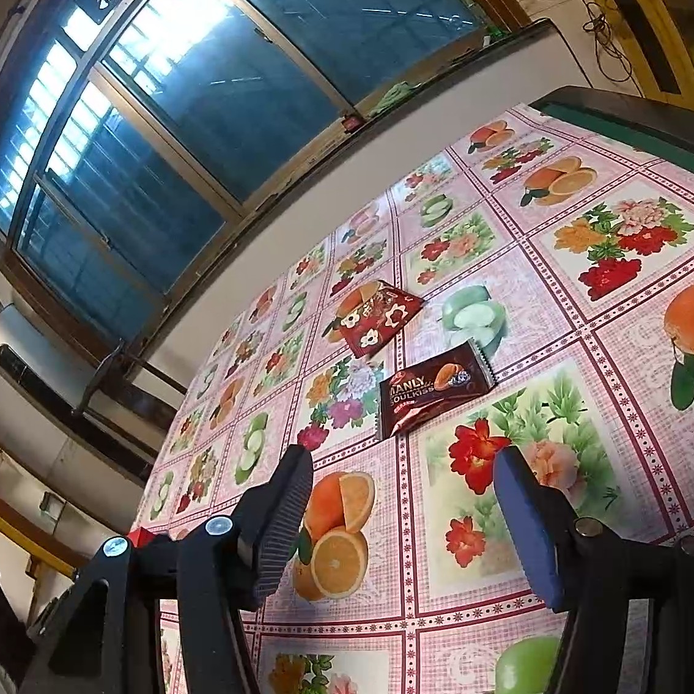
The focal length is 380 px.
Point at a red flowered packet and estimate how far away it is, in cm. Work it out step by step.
Position in the image: (368, 327)
Endpoints: (348, 345), (404, 291)
Apparent size = √((404 − 348)² + (345 − 291)²) = 78 px
Physical size ≈ 6.7 cm
Distance = focal length × physical size / apparent size = 380 × 6.7 / 78 = 32.6 cm
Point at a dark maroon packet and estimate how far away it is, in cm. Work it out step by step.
Position in the image: (456, 376)
Endpoints: (379, 412), (486, 361)
Apparent size = √((486 − 379)² + (412 − 361)²) = 119 px
Physical size ≈ 7.2 cm
Distance = focal length × physical size / apparent size = 380 × 7.2 / 119 = 23.0 cm
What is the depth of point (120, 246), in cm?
144.9
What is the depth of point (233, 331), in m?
0.714
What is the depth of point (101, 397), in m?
1.229
